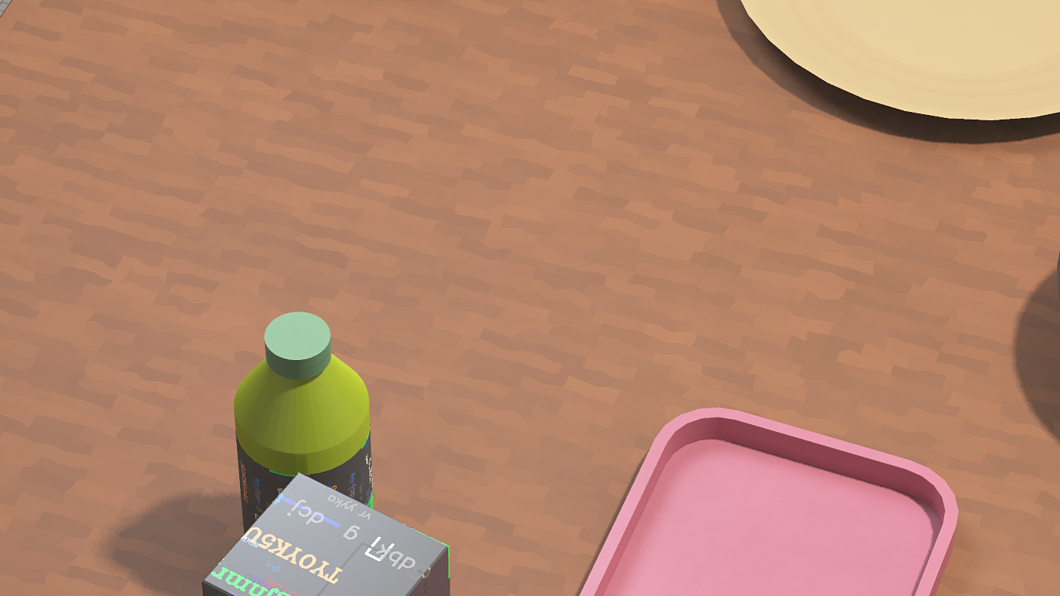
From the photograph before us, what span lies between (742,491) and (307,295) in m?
0.258

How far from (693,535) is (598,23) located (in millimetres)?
379

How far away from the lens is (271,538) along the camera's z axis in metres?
1.380

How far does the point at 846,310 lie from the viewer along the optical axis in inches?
68.82

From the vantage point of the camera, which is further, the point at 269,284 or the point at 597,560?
the point at 269,284

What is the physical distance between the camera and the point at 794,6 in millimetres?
1895

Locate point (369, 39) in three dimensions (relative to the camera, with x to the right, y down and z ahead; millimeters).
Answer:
(-90, -145, 1890)

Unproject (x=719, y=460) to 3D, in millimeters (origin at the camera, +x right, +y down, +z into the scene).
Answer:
(94, 81, 1672)

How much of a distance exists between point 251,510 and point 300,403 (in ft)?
0.259

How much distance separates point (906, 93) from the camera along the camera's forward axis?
1.840 m

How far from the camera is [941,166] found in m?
1.823

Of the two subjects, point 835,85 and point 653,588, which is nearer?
point 653,588

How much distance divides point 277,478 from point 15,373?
0.719 ft

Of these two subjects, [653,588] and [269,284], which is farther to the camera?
[269,284]

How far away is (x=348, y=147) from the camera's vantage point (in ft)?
6.002

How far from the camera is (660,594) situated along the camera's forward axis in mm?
1613

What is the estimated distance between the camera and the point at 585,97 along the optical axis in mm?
1858

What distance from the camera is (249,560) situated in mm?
1372

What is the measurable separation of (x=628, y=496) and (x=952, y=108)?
0.331 meters

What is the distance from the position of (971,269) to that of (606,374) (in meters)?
0.208

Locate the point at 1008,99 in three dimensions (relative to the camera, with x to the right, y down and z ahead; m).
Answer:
(0.261, -0.108, 1.838)
